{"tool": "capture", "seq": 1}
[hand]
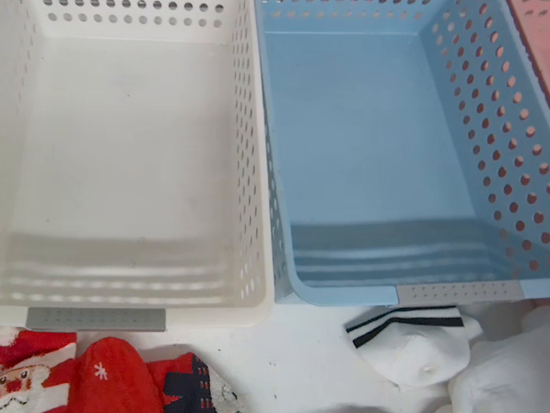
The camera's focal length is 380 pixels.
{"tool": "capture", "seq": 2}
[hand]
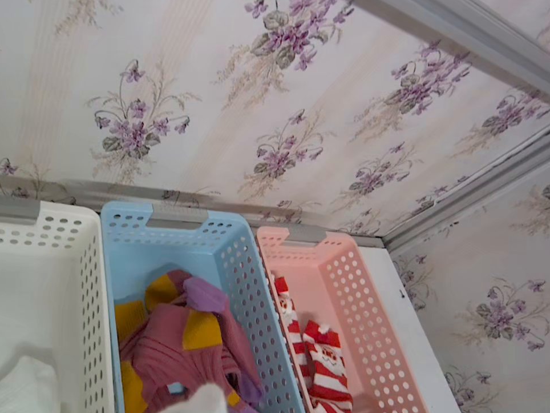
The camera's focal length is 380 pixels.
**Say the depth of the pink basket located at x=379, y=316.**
0.629 metres

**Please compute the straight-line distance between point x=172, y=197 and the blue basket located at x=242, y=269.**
0.148 metres

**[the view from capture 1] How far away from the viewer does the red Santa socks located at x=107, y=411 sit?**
0.232 metres

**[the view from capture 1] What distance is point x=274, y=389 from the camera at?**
0.290 metres

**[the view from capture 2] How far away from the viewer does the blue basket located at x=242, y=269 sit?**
0.528 metres

